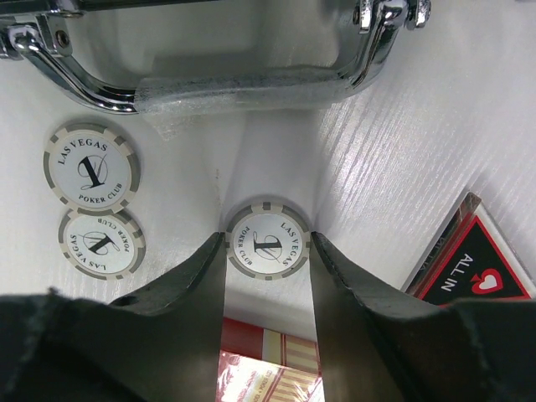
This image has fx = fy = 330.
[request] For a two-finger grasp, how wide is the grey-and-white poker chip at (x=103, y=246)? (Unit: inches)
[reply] 1.6 in
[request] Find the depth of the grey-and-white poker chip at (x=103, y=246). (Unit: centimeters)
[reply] 15.3 cm
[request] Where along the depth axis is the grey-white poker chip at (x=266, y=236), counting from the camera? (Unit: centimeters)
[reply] 14.6 cm
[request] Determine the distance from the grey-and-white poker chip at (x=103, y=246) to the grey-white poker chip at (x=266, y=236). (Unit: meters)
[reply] 0.077 m
